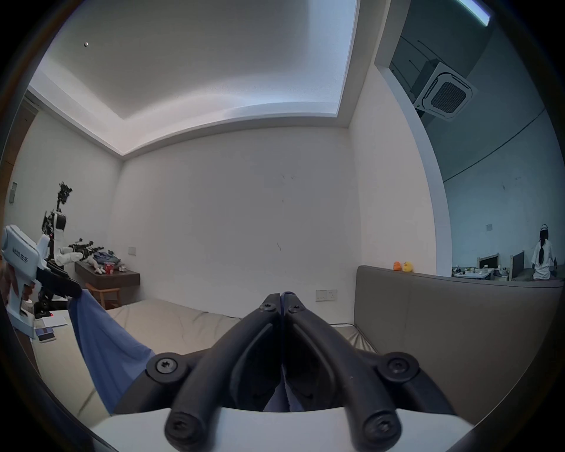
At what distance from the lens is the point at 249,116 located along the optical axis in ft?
4.946

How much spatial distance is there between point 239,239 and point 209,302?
63.0cm

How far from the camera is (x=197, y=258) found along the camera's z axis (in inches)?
55.24

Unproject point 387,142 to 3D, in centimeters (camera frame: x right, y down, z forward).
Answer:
(62.7, -50.3, 79.0)

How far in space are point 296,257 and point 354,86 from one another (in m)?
1.534

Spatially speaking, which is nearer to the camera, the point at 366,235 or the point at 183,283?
the point at 366,235

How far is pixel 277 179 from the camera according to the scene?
150.3cm

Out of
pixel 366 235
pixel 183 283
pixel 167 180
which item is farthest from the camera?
pixel 167 180

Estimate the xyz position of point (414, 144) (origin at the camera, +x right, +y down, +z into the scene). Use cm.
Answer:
(61.3, -37.9, 55.6)

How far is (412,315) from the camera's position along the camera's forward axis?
1.465ft

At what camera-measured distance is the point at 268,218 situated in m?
1.428

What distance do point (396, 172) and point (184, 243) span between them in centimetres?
178.2

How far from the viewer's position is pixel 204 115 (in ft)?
5.363

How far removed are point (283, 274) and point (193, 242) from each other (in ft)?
2.943

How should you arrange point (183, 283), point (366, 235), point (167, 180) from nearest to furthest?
point (366, 235) → point (183, 283) → point (167, 180)

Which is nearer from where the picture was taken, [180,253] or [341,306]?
[341,306]

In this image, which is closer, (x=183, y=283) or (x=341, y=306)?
(x=341, y=306)

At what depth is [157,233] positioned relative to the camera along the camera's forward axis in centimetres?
150.4

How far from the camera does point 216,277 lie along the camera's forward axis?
1.348 meters

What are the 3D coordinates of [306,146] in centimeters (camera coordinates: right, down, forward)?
(24.1, -80.7, 155.3)

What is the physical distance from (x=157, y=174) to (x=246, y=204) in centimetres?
139.3

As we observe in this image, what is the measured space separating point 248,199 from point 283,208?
1.087ft

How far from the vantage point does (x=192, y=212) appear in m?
1.519
